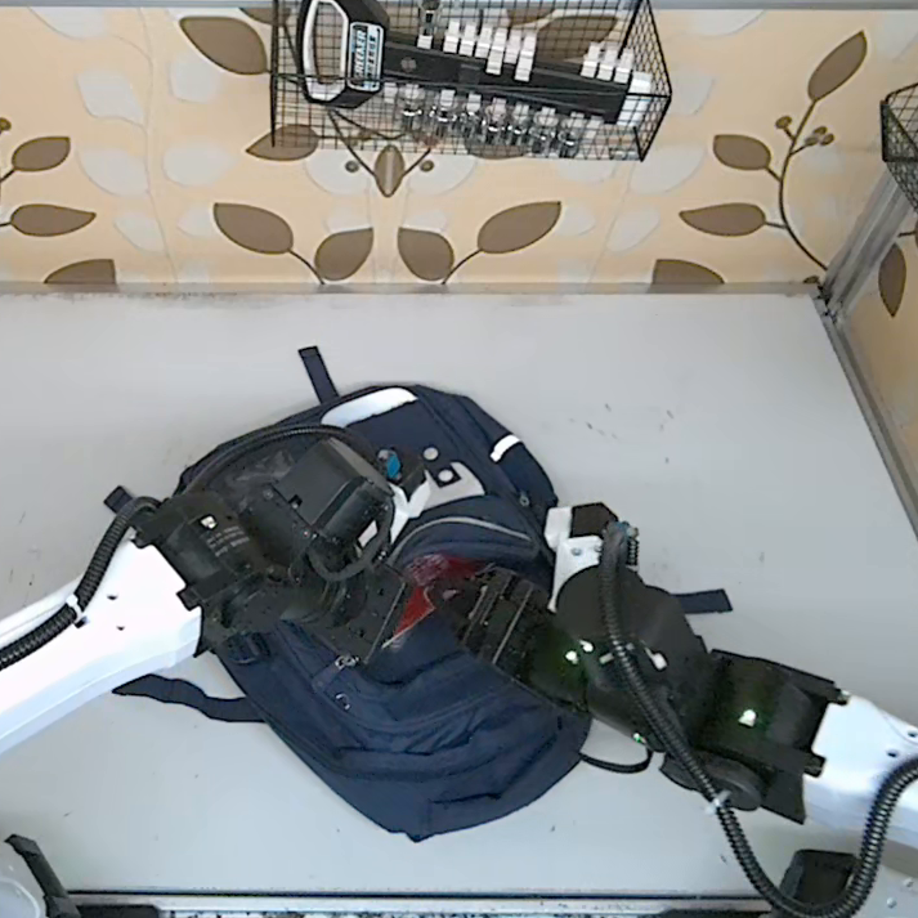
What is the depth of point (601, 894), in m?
0.781
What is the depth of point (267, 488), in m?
0.600
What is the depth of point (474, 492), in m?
0.941
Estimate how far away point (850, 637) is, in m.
0.916
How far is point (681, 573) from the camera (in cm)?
96.9
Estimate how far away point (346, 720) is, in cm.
78.6
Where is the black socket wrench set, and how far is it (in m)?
(428, 68), 0.865 m
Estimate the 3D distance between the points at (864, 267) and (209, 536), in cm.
102.3
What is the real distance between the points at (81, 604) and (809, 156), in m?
0.991
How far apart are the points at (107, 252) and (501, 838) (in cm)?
81.5
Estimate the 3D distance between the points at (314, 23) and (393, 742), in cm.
63.1
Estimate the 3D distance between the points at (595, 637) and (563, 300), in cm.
73.2
